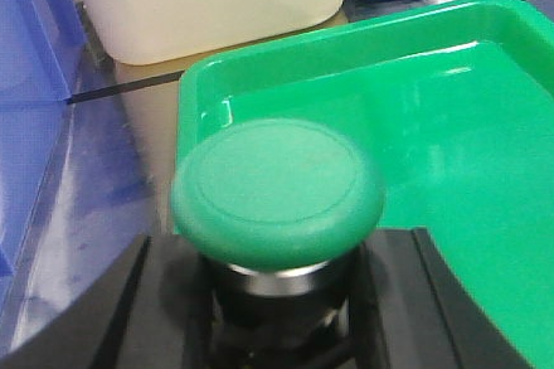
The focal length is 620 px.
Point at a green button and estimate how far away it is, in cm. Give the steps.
Location: (276, 194)
Edge pixels: (171, 194), (383, 194)
Span in the image = 383 - 171 = 212 px
Real span ≈ 3.5 cm
Distance = focal length * real span / span in the image = 620 * 3.5 / 212 = 10.2 cm
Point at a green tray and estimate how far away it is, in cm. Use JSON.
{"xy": [550, 181], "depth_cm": 33.7}
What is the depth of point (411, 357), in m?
0.082
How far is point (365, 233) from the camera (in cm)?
9.9
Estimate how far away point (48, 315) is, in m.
0.329
